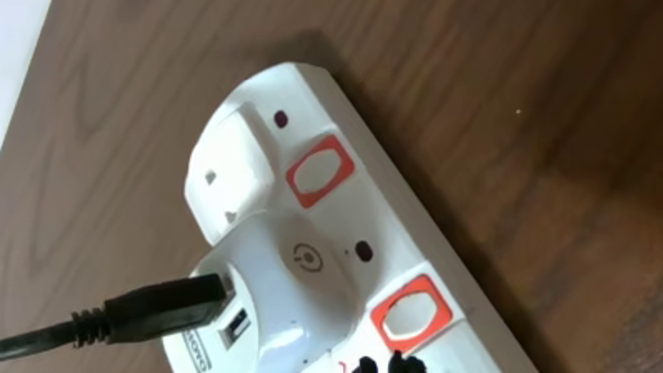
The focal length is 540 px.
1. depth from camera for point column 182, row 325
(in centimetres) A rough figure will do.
The camera is 14 centimetres from point column 182, row 325.
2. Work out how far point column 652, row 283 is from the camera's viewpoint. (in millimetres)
Depth: 126 millimetres.
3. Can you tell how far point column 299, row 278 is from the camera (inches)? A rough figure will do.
I'd say 5 inches.
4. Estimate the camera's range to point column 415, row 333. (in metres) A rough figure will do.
It's 0.15 metres away.
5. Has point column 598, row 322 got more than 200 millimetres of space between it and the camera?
no
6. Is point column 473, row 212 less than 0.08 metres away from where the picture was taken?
no
